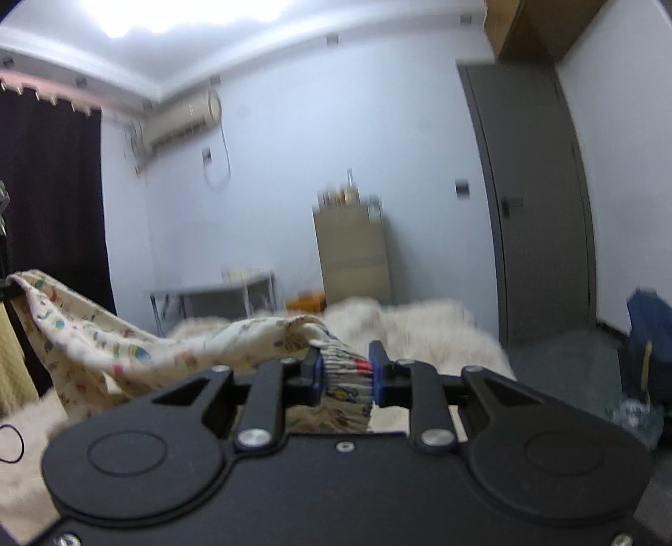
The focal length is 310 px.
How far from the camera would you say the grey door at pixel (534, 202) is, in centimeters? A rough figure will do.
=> 180 cm.
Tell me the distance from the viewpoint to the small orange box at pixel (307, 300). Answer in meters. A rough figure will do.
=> 2.05 m.
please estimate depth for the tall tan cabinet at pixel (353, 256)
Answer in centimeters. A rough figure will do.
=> 175 cm.
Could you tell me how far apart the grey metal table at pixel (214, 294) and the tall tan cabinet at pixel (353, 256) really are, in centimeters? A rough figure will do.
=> 120 cm.
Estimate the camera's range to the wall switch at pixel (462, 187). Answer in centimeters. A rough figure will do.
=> 195 cm.
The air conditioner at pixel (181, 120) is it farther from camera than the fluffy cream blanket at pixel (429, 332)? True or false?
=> True.
